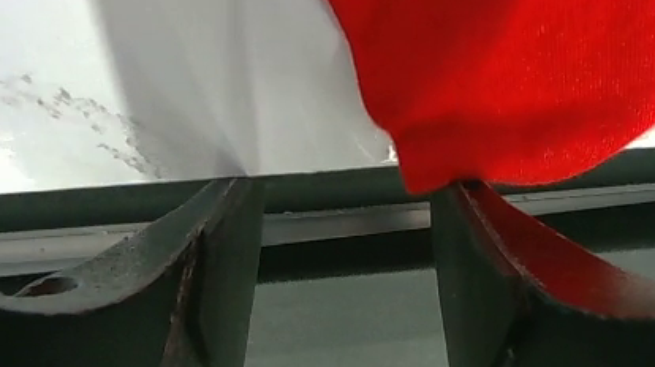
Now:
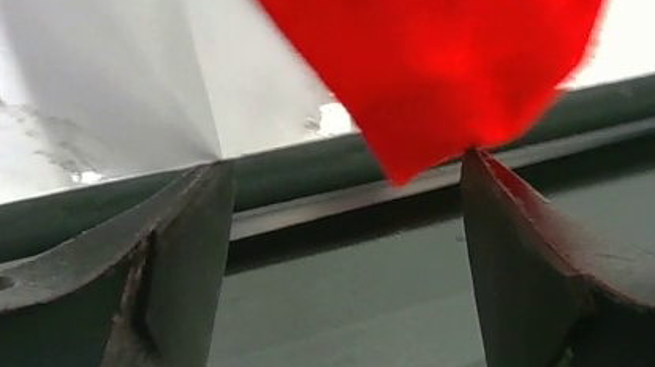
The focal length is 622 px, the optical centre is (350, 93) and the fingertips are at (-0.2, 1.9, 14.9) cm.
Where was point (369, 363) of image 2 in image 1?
out of view
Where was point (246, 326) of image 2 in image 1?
[294, 329]
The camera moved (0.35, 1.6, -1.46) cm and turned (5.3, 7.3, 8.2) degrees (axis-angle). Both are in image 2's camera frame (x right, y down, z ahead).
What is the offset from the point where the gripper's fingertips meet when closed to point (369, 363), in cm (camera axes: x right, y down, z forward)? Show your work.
Same point in image 1: out of view, so can't triangulate
Depth ≈ 19.3 cm
Right of the camera = (x − centre x) × depth ÷ focal length = (369 − 350) × 19.3 ÷ 622 = 0.6 cm
Down from the camera = (y − centre y) × depth ÷ focal length = (363 − 93) × 19.3 ÷ 622 = 8.4 cm
Offset = (right, down, depth) − fingertips = (0.6, 8.4, 19.3) − (-0.2, 1.9, 14.9) = (0.8, 6.5, 4.4) cm
Is that point where the fingertips would close? no
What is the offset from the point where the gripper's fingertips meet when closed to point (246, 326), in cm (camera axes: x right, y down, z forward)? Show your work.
Same point in image 1: (294, 329)
Lens distortion: small
With the camera's turn undone = (294, 329) rotated by (-5.3, -7.3, -8.2) degrees = (250, 414)
Shift in y = 414 − 326 = 88 px
Pixels from centre = 414 − 93 = 321 px
Depth = (focal length × move down − pixels from centre × move ahead) ÷ shift = (622 × 1.6 − 321 × (-1.46)) ÷ 88 = (995.2 − (-468.66)) ÷ 88 = 1463.86 ÷ 88 = 16.6 cm
Right of the camera = (x − centre x) × depth ÷ focal length = (246 − 350) × 16.6 ÷ 622 = -2.8 cm
Down from the camera = (y − centre y) × depth ÷ focal length = (326 − 93) × 16.6 ÷ 622 = 6.2 cm
Offset = (right, down, depth) − fingertips = (-2.8, 6.2, 16.6) − (-0.2, 1.9, 14.9) = (-2.6, 4.3, 1.7) cm
Is that point where the fingertips would close? no
